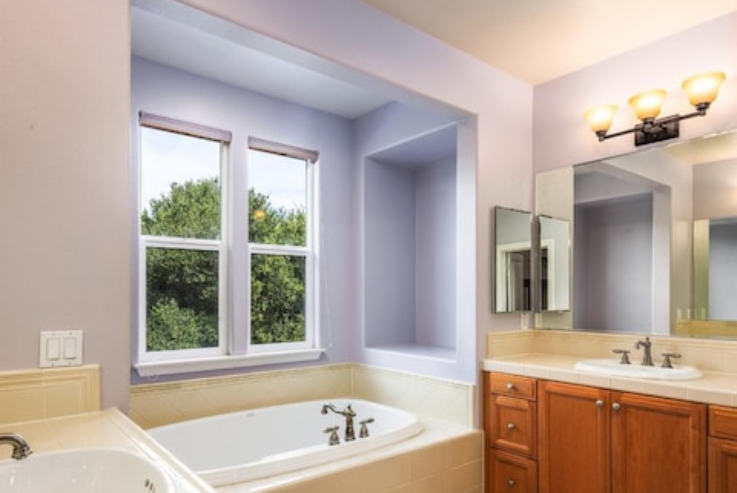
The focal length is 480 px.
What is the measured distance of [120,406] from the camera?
1582mm

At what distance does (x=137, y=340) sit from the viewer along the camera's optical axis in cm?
273

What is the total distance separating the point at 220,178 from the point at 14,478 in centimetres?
236

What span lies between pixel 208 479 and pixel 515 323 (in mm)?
2017

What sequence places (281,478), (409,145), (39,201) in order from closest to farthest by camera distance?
(39,201)
(281,478)
(409,145)

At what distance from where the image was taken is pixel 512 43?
106 inches

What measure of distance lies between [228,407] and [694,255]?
9.19ft

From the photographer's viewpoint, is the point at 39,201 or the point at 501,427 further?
the point at 501,427

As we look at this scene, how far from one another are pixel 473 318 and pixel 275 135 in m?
1.84

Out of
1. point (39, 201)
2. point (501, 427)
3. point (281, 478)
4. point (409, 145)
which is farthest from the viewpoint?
point (409, 145)

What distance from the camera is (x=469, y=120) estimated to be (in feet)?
9.55

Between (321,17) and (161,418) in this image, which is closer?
(321,17)

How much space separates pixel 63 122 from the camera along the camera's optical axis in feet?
5.09

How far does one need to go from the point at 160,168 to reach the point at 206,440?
1664 mm

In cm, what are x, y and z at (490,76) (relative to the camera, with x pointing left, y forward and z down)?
(-74, 296, -103)

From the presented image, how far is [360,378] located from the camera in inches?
138

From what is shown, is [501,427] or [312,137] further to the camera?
[312,137]

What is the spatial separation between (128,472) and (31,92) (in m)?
1.19

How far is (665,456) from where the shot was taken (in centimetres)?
201

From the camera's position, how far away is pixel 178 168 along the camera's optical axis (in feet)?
9.95

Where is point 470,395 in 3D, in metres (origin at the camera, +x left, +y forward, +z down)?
(-0.59, 2.72, 0.87)

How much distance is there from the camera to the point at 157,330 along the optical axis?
112 inches

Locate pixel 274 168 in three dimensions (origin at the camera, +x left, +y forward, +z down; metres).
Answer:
(0.68, 3.45, -0.56)
